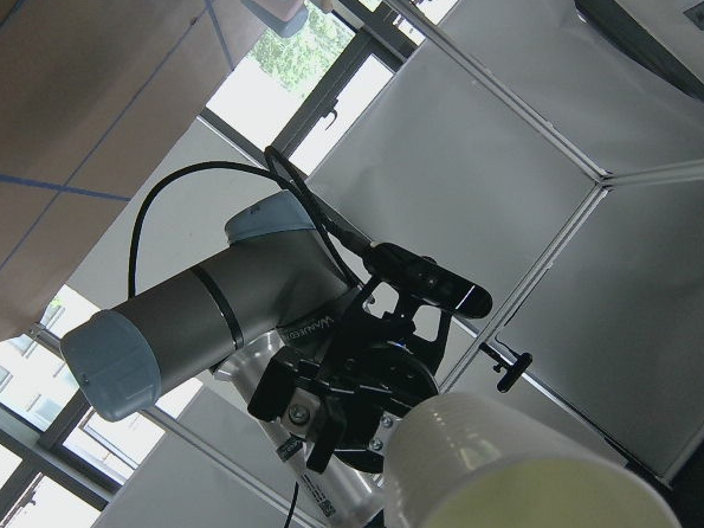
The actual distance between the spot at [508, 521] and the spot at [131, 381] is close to 0.277 m.
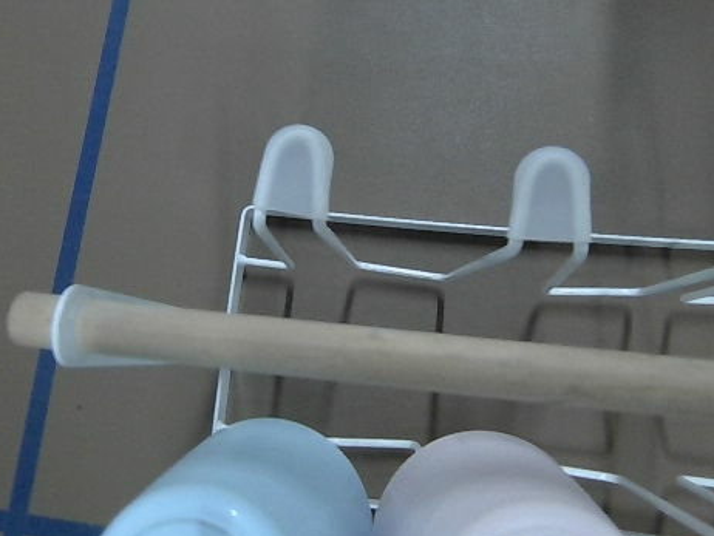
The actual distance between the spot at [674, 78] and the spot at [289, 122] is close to 0.191 m.
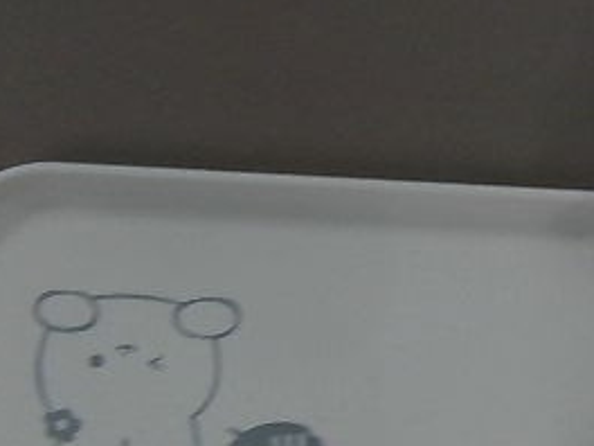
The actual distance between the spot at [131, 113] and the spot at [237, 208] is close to 0.043 m.
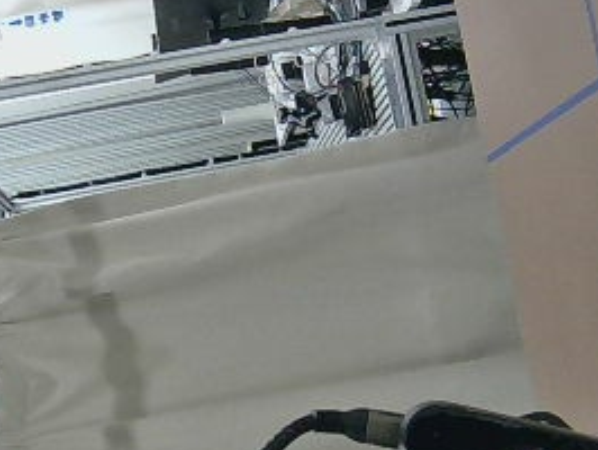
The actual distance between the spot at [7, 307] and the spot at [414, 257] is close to 0.769 m.
